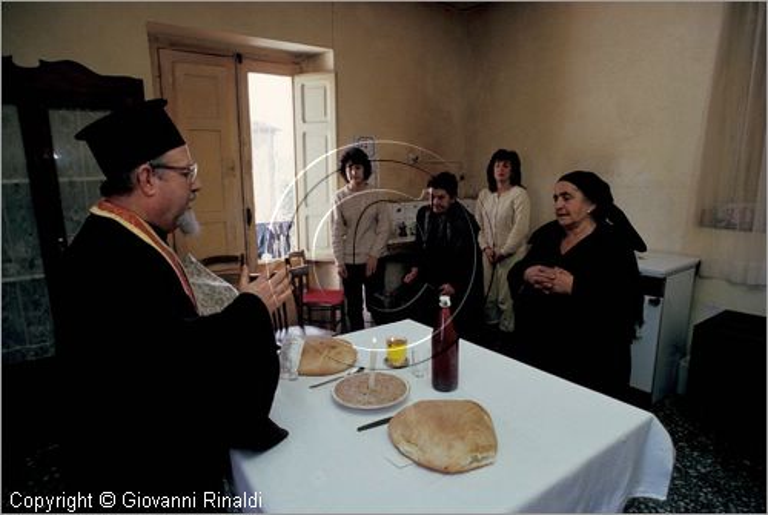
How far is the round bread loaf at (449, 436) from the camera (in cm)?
111.8
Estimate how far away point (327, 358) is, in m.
1.581
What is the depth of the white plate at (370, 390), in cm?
137.0
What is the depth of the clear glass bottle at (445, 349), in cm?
141.0
